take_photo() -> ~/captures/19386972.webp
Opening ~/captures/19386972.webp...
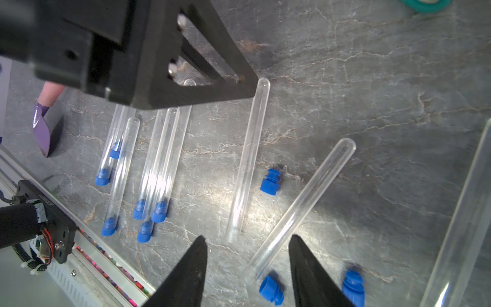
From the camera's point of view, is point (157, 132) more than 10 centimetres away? yes
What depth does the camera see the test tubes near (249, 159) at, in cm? 17.5
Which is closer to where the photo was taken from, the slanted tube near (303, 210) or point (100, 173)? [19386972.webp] slanted tube near (303, 210)
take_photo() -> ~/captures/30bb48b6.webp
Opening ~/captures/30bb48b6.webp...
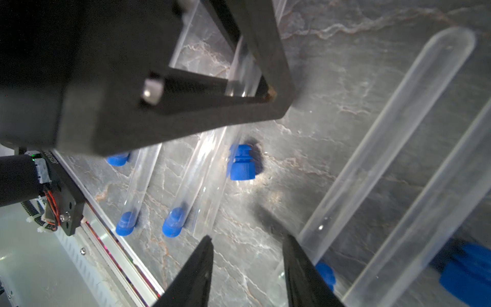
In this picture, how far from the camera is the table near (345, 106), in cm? 8.9
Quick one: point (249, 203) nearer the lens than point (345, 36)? no
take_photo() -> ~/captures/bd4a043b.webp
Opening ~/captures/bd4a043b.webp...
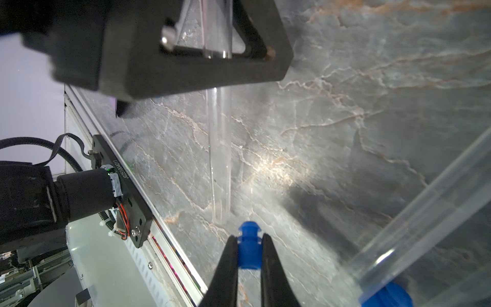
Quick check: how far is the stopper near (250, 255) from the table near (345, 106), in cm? 8.7
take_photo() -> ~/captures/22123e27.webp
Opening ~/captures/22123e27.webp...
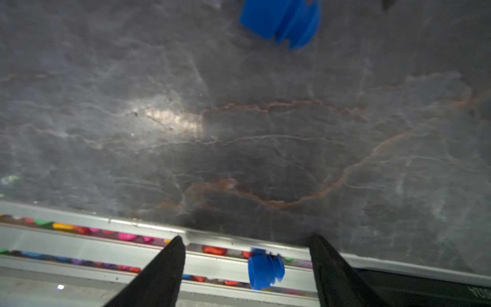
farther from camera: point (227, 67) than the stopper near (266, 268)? no
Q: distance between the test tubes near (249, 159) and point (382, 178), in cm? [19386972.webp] 11.2
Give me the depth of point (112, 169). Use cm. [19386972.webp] 25.3
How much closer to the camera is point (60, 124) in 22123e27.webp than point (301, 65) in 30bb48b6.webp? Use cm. 2.3
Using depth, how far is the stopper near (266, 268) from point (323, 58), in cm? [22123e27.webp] 10.0
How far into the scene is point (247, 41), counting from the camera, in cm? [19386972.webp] 17.6
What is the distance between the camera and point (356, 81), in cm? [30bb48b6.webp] 8.6
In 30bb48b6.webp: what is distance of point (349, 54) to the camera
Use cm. 8.6
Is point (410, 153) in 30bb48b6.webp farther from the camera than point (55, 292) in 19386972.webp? no
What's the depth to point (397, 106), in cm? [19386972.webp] 13.1
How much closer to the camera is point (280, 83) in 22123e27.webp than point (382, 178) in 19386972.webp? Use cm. 7.1
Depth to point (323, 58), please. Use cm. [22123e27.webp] 6.0
